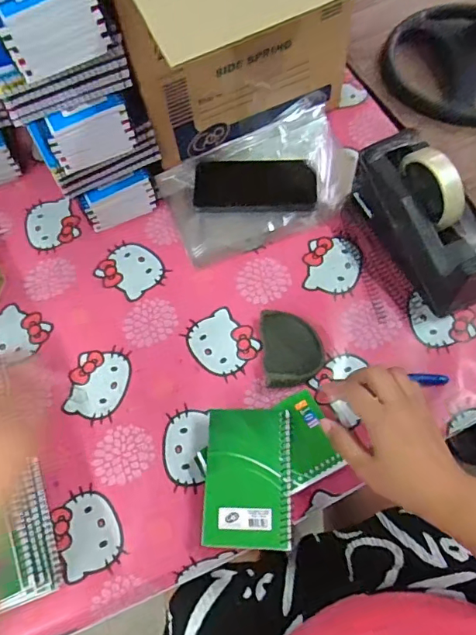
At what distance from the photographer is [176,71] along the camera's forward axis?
1.750 feet

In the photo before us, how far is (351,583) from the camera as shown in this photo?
0.52 meters

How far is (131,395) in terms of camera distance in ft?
1.82

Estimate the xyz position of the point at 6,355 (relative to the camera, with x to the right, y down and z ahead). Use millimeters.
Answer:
(-278, 46, 581)

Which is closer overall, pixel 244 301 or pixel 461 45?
pixel 244 301

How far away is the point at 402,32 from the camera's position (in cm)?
119.2

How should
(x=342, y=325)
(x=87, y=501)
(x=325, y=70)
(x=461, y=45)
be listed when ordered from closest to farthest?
1. (x=87, y=501)
2. (x=342, y=325)
3. (x=325, y=70)
4. (x=461, y=45)

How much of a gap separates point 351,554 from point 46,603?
346 mm

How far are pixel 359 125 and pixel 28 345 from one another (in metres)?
0.53

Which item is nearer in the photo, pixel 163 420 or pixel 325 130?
pixel 163 420

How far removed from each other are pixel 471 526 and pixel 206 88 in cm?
53.4

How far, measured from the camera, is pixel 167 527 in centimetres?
49.3

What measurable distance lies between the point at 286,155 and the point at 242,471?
1.405 ft

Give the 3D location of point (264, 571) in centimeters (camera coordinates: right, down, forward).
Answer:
(3.2, 30.2, 57.4)

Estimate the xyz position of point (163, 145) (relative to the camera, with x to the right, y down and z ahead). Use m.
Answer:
(-0.095, -0.217, 0.615)

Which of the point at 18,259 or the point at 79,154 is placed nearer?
the point at 79,154

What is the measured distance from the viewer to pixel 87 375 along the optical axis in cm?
57.2

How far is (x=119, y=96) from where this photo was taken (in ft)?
1.73

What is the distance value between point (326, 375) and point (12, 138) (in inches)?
20.94

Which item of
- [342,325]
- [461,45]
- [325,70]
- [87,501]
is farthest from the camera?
[461,45]

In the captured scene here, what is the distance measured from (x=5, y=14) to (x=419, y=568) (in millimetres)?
656

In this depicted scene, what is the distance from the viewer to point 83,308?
0.61 meters

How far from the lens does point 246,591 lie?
1.781 ft
